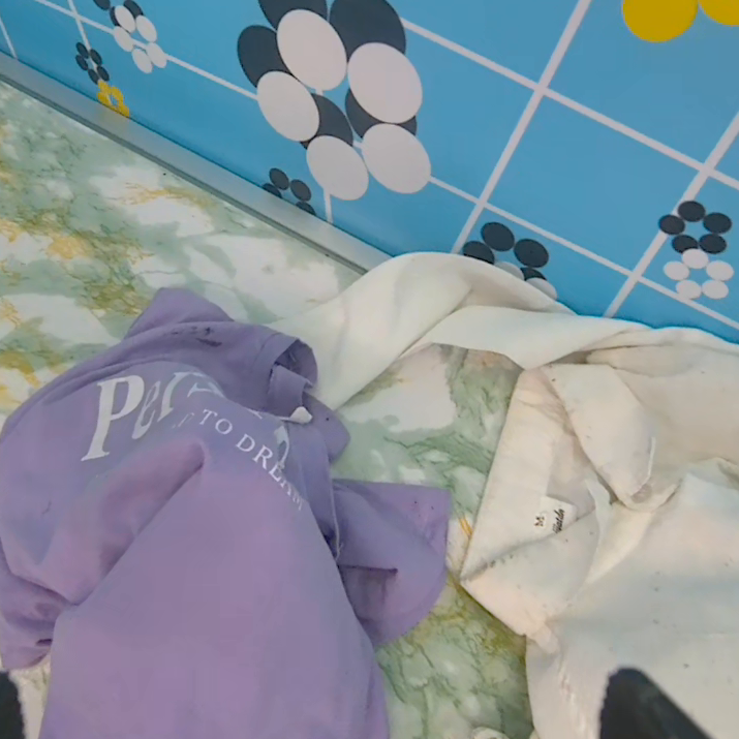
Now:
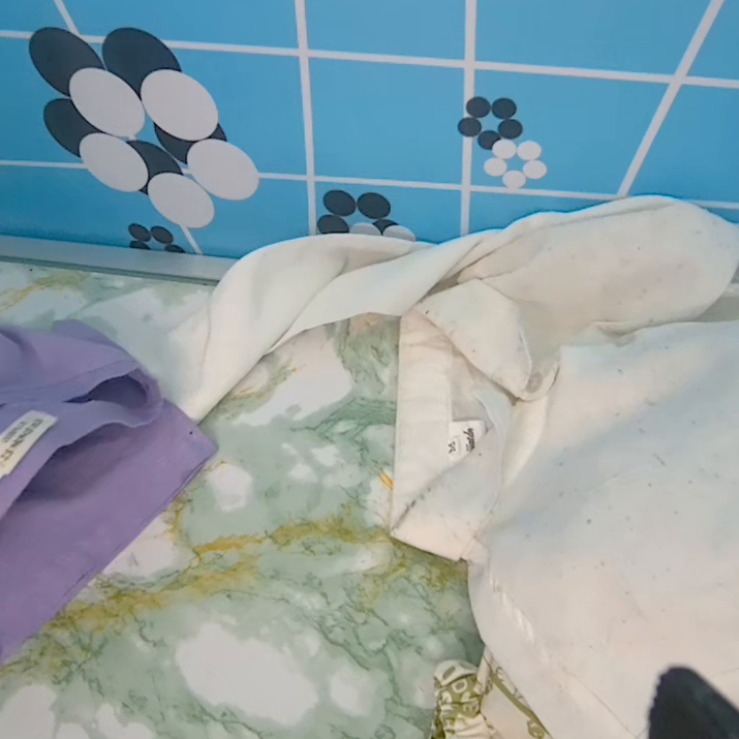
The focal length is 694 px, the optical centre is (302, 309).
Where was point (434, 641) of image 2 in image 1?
[474, 700]
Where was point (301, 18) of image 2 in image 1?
[557, 56]
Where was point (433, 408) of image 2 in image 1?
[531, 476]
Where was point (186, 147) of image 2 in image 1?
[370, 123]
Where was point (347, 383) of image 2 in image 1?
[450, 415]
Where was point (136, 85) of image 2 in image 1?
[350, 47]
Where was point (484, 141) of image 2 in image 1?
[678, 243]
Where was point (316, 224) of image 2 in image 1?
[463, 245]
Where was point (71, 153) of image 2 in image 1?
[249, 81]
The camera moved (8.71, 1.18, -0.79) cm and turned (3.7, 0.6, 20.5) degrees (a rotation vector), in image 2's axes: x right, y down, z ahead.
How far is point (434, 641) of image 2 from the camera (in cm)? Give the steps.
Match in image 1: (474, 700)
Lens distortion: small, but non-square pixels can throw off triangulation
Estimated depth ≈ 38.1 cm
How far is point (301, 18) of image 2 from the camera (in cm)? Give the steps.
Match in image 1: (557, 56)
Lens distortion: small, but non-square pixels can throw off triangulation
Estimated depth ≈ 39.8 cm
